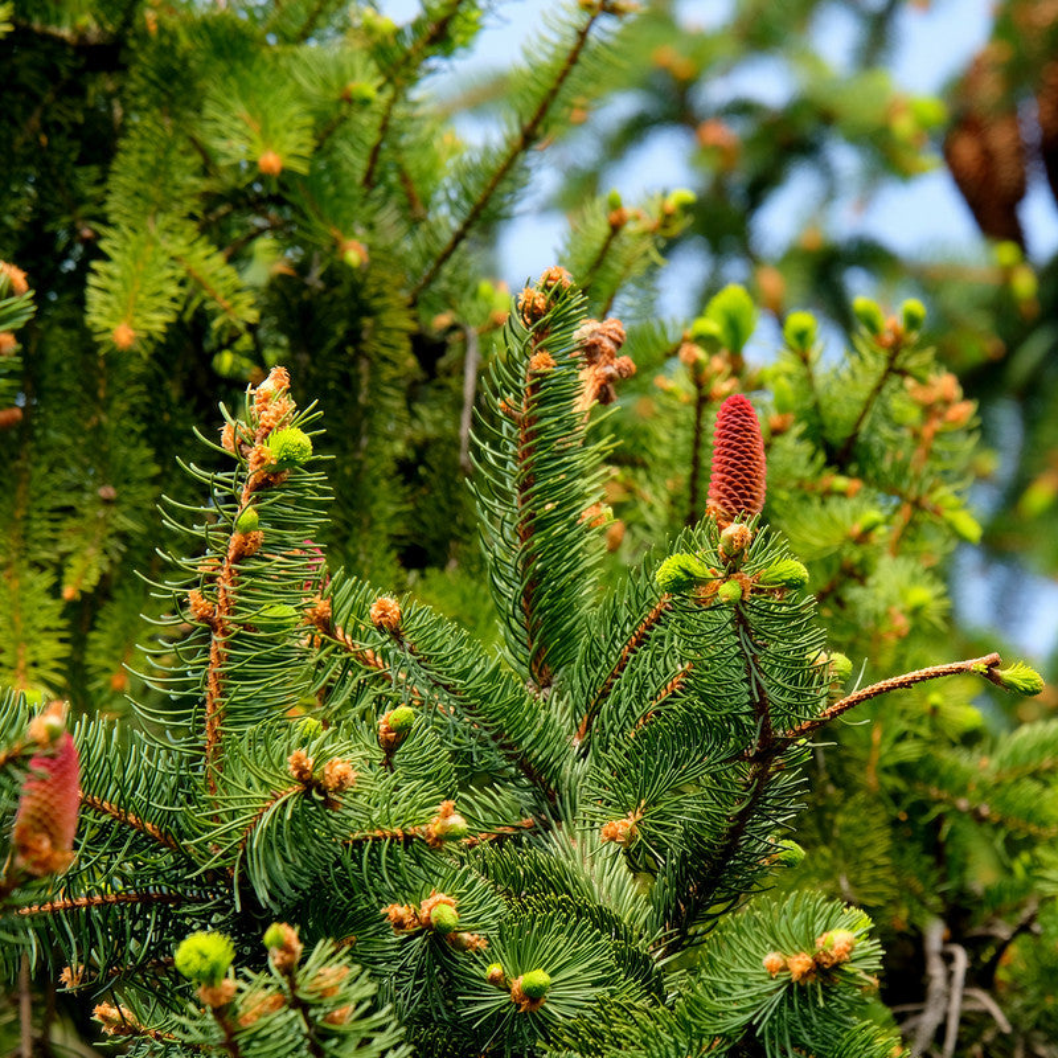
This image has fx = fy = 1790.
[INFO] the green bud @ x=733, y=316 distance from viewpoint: 69.7 cm
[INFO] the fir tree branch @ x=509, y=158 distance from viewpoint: 74.0 cm
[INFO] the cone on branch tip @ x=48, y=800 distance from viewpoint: 43.9 cm
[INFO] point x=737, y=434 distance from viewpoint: 50.8 cm
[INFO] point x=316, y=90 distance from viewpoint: 72.4 cm
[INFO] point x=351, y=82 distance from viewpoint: 71.4 cm
